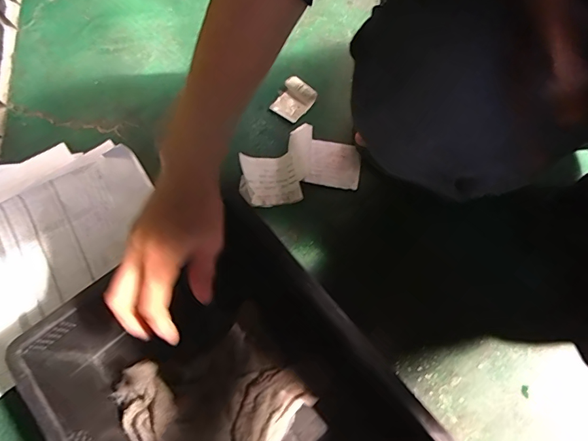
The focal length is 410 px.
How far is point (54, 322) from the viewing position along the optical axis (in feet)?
1.375

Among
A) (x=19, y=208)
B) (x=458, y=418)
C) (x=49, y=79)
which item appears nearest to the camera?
(x=458, y=418)

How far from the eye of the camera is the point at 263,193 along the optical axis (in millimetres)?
568

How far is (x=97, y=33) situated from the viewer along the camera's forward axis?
68.7cm

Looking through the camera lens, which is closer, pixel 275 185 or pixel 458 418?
pixel 458 418

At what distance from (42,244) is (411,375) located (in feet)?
1.553

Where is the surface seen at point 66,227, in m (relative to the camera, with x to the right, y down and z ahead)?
(-0.277, 0.006, 0.564)

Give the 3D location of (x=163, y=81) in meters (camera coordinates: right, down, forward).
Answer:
(-0.194, -0.214, 0.648)

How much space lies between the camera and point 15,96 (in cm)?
64.3

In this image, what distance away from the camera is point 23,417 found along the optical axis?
1.695 ft

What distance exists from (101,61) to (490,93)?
25.69 inches

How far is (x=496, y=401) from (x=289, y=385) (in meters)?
0.233

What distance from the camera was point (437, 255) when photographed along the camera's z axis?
1.693 feet

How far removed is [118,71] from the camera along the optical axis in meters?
0.663

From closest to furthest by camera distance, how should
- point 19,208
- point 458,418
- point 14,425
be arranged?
1. point 458,418
2. point 14,425
3. point 19,208

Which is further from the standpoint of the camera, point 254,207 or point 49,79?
point 49,79

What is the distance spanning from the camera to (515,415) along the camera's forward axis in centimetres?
45.4

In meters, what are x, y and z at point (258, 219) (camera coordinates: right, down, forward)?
(-0.042, -0.003, 0.538)

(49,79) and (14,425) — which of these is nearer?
(14,425)

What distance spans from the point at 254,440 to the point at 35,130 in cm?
50.5

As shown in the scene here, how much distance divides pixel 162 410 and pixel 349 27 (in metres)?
0.602

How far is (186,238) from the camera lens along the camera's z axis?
33.6 cm

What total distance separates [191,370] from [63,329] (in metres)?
0.129
